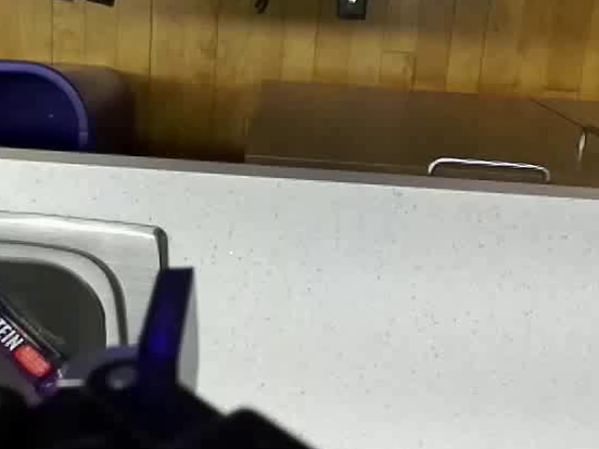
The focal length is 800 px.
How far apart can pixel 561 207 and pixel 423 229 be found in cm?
9.9

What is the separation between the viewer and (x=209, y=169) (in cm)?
57.9

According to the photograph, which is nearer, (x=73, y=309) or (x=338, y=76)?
(x=73, y=309)

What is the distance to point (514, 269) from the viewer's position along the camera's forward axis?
23.61 inches

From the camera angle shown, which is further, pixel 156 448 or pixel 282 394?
pixel 282 394

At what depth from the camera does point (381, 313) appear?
1.998ft

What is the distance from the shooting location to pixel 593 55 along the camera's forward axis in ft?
4.634

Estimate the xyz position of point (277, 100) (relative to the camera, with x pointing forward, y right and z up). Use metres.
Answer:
(1.295, -0.037, 0.203)

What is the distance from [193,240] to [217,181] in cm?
4.9

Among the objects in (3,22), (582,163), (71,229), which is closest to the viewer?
(71,229)

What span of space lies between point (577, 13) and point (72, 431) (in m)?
1.429

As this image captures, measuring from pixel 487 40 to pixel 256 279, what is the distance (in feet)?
3.134

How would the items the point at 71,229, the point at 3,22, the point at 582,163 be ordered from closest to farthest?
the point at 71,229 < the point at 582,163 < the point at 3,22

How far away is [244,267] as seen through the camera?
23.40 inches

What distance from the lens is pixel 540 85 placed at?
1429 millimetres

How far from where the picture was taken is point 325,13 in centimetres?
139.2

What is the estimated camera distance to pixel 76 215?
57.5 cm

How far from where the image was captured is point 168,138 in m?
1.465

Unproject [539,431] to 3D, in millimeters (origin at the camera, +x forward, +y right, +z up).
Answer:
(641, 188, -163)

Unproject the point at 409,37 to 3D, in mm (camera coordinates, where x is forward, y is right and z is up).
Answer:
(1405, 192, 329)

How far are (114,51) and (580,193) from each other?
1.022m

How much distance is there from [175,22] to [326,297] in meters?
0.926

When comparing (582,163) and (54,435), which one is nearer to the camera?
(54,435)
